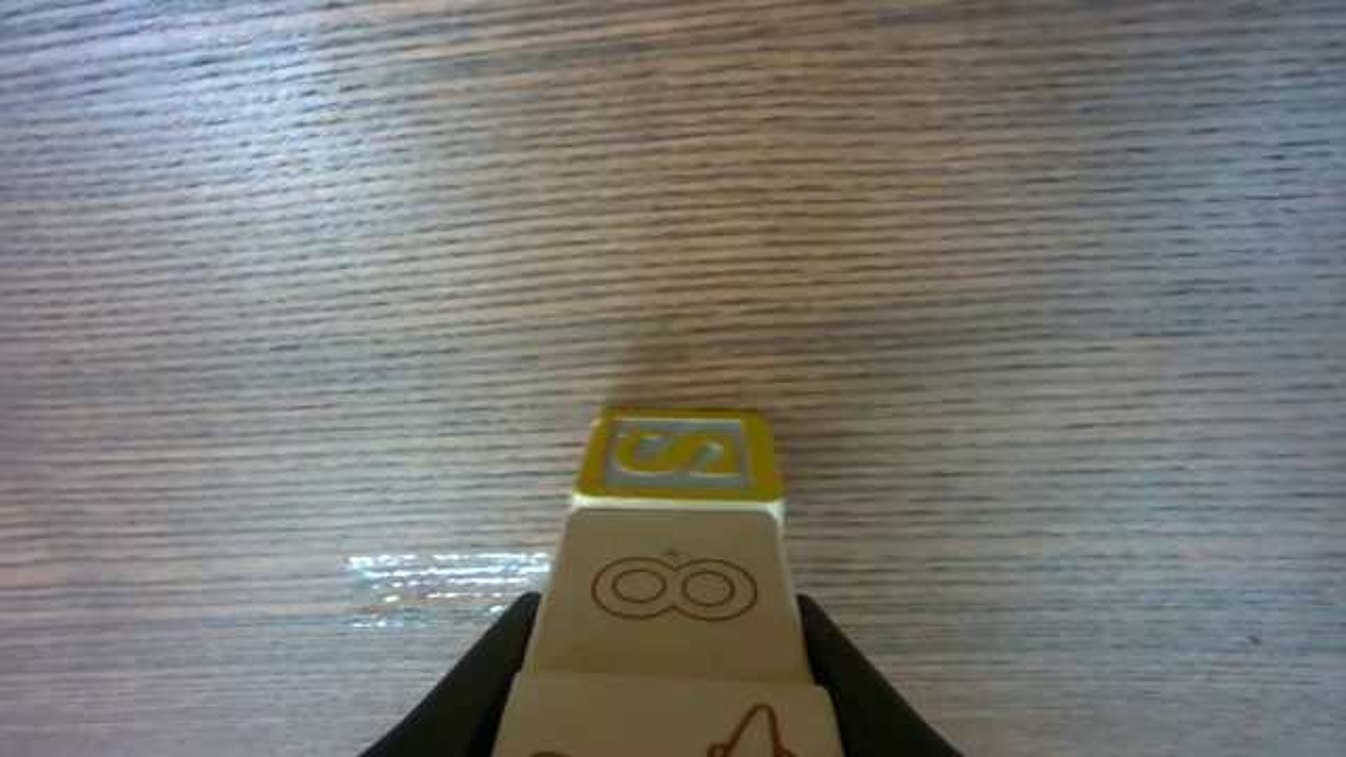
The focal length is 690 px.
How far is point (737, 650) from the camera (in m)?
0.072
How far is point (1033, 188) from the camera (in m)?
0.107
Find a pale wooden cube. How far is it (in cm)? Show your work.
Pixel: (577, 713)
Opposite edges: (505, 714), (831, 714)
Size in pixels = 831 - 505 = 326 px
True size ≈ 3.1 cm
Distance = focal length * true size / size in pixels = 690 * 3.1 / 326 = 6.6 cm
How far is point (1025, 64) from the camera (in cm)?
10.0
